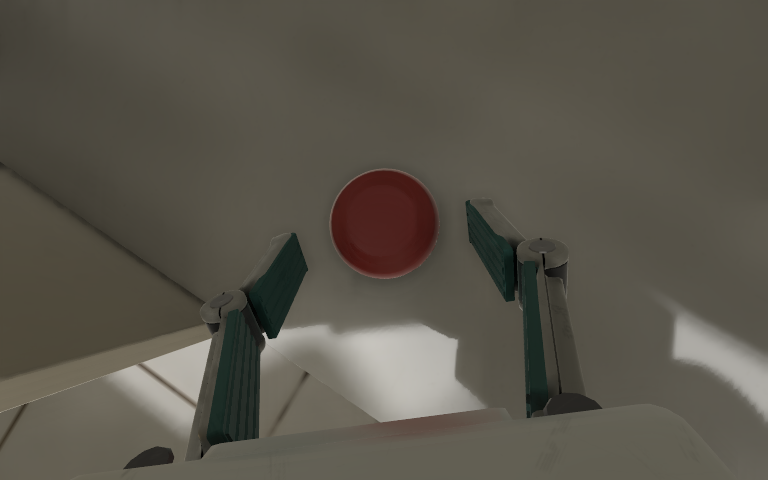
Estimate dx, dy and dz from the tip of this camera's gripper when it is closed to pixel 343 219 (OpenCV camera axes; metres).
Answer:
(-0.021, -0.015, 0.009)

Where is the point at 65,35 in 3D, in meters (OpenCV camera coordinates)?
(-0.267, -0.171, 0.283)

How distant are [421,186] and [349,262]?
5.7 centimetres

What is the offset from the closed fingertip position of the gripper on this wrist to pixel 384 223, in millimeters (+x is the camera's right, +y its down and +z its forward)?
(1, -13, 6)

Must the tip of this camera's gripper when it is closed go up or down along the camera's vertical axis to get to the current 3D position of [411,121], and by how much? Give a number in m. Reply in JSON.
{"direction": "up", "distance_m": 0.090}

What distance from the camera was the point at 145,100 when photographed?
27.0 centimetres

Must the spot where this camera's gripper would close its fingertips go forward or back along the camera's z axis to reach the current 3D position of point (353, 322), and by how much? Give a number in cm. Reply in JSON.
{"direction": "forward", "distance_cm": 6.6}

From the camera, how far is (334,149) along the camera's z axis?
249mm

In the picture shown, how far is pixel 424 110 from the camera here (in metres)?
0.243

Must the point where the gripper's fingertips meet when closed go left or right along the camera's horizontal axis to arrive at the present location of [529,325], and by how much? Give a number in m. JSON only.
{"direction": "right", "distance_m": 0.039}

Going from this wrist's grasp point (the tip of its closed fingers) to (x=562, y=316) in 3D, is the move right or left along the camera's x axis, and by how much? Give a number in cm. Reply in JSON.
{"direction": "right", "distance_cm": 5.2}

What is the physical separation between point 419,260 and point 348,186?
0.184 ft

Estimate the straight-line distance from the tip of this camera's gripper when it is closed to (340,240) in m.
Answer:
0.026

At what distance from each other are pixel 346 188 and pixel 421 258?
0.184ft

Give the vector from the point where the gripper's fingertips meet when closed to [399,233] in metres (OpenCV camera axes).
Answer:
(0.009, -0.008, 0.004)

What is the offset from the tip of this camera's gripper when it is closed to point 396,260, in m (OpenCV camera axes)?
(0.007, 0.007, 0.005)

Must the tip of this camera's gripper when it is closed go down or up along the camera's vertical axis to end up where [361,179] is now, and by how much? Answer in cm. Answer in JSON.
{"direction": "up", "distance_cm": 3.7}

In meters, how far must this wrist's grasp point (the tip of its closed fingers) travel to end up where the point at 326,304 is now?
0.090

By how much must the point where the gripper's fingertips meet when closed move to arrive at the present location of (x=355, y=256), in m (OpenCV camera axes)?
(-0.015, 0.005, 0.008)

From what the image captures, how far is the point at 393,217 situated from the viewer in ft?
0.583
